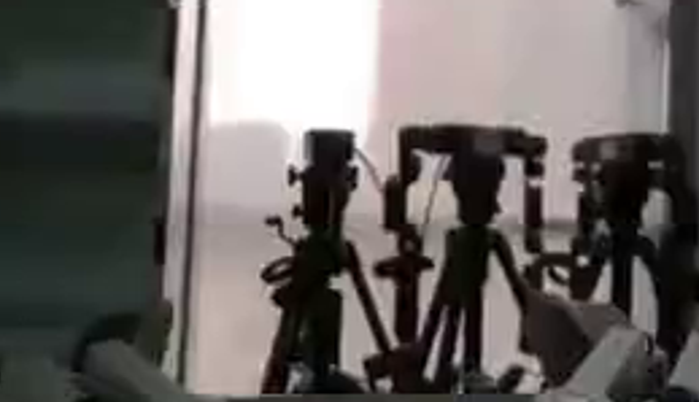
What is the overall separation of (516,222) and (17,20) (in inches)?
39.42

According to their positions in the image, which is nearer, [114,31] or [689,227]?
[689,227]

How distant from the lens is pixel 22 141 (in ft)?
5.282

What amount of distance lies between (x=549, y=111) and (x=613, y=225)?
0.468 metres

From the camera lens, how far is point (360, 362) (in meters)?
1.547

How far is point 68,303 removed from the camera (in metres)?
1.597

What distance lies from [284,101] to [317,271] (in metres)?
0.559

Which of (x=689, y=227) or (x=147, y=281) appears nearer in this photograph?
(x=689, y=227)

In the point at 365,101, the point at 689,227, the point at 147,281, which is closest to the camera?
the point at 689,227

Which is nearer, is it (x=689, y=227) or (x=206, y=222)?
(x=689, y=227)

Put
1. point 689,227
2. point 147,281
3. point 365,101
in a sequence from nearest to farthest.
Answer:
point 689,227
point 147,281
point 365,101

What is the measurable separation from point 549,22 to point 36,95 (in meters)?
1.159

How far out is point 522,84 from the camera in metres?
1.961

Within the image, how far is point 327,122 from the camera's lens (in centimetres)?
187.6

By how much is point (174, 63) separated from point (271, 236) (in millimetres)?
591

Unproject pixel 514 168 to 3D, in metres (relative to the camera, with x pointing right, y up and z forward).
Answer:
(0.294, 0.060, 1.611)

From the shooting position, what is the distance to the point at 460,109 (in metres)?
1.939

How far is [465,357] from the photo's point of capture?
1.513 meters

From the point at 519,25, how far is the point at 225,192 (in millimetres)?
750

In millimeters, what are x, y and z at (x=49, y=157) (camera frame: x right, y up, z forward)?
(-545, 79, 1615)

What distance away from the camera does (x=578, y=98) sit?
1.980 m

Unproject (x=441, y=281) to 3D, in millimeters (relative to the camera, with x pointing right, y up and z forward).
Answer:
(154, -134, 1525)

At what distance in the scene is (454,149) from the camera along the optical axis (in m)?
1.520
